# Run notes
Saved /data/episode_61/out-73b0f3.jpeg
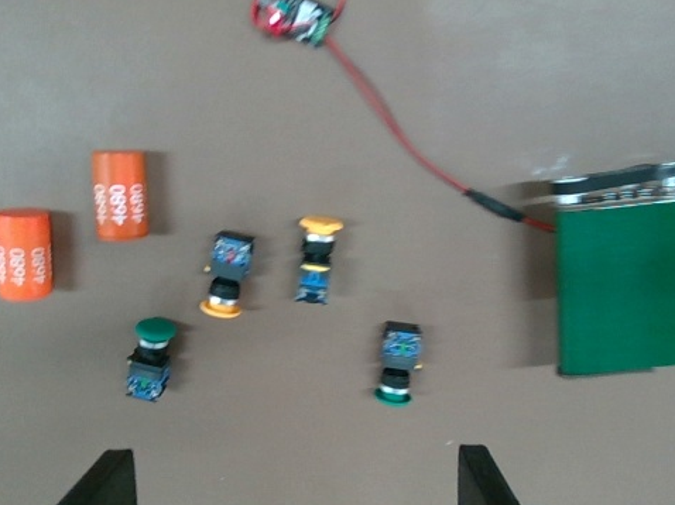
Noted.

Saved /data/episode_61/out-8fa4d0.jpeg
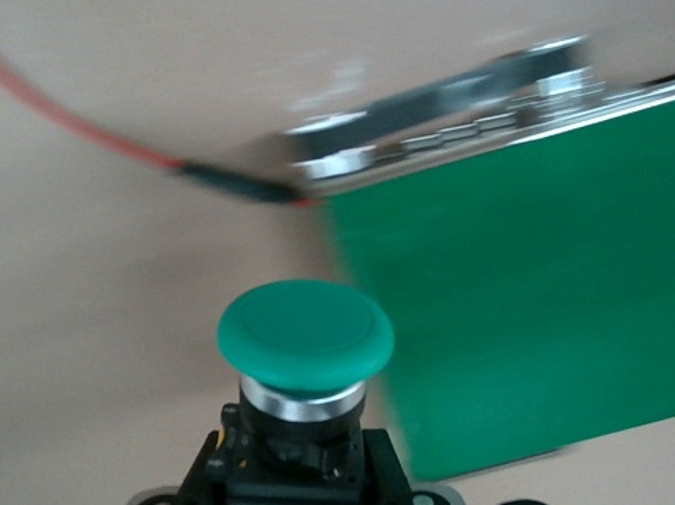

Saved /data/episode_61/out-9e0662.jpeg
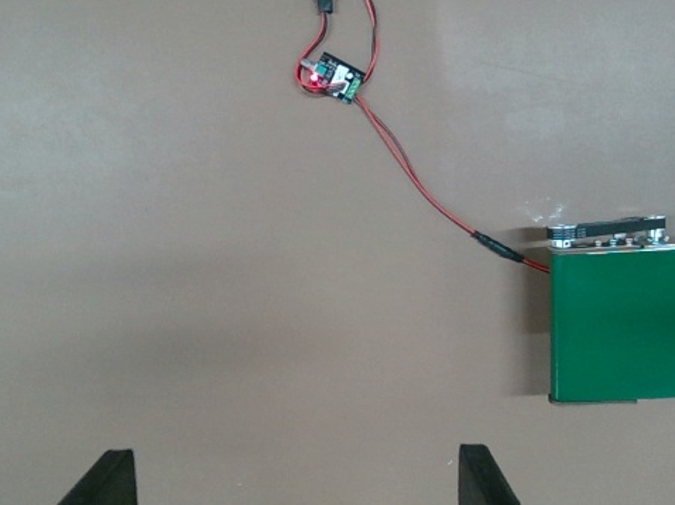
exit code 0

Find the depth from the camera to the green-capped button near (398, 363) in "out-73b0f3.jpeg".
Around 528mm.
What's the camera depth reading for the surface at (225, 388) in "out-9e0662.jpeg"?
Roughly 630mm from the viewpoint.
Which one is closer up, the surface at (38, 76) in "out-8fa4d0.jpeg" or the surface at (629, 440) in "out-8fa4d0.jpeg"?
Going with the surface at (38, 76) in "out-8fa4d0.jpeg".
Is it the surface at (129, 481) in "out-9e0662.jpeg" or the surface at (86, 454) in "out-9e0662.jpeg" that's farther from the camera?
The farther one is the surface at (86, 454) in "out-9e0662.jpeg".
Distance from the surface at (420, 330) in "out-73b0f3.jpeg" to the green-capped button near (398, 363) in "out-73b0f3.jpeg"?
About 38mm, straight-line.
